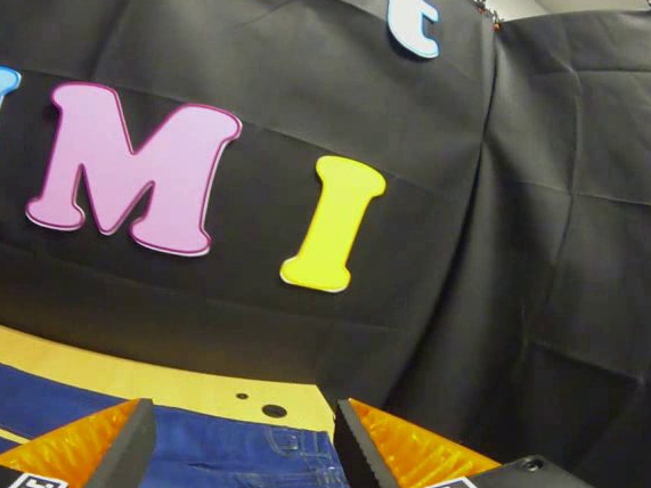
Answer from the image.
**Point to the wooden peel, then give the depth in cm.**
The camera can't see the wooden peel from here.

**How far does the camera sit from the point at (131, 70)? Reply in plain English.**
I'd estimate 55.2 centimetres.

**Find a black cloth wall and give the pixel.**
(539, 278)

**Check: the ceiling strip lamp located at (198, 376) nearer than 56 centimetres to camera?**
I don't see a ceiling strip lamp.

